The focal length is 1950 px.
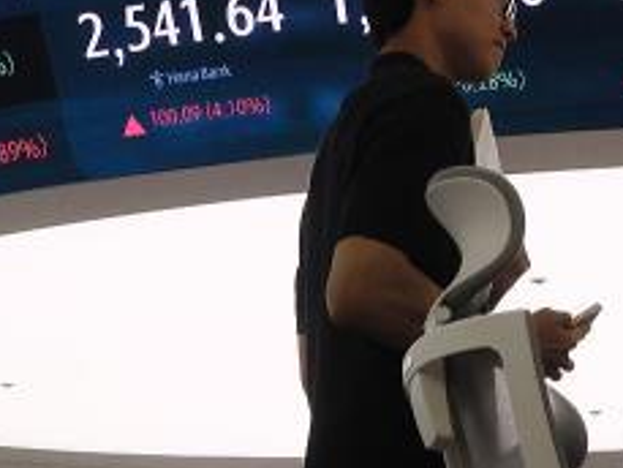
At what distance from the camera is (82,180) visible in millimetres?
5155

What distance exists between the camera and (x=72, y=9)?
5.02 metres

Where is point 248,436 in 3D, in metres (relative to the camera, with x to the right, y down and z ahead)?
(-0.28, 0.91, 8.75)

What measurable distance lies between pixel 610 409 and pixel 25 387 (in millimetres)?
2396

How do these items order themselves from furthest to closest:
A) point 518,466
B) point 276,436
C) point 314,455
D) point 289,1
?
point 276,436
point 289,1
point 314,455
point 518,466

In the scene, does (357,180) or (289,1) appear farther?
(289,1)

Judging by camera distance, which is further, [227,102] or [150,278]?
[150,278]

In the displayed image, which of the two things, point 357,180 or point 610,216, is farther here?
point 610,216

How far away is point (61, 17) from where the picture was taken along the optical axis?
5036mm

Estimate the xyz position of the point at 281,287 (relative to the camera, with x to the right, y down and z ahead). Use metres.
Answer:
(-0.10, 0.18, 6.68)

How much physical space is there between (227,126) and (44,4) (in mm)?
565

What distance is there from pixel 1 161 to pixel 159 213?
72cm

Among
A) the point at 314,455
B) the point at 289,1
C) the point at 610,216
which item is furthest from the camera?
the point at 610,216

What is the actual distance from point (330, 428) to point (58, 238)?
426 cm

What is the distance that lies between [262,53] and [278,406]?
11.5 ft

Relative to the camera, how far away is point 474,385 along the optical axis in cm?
158

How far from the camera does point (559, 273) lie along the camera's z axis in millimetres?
6546

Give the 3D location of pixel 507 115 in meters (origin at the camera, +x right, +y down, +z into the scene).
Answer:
(0.48, -0.29, 4.82)

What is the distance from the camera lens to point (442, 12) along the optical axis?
221cm

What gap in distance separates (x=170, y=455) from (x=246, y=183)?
13.8 feet

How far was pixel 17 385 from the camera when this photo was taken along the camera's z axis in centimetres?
786

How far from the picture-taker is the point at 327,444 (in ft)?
6.40

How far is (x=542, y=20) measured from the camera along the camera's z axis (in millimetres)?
4722
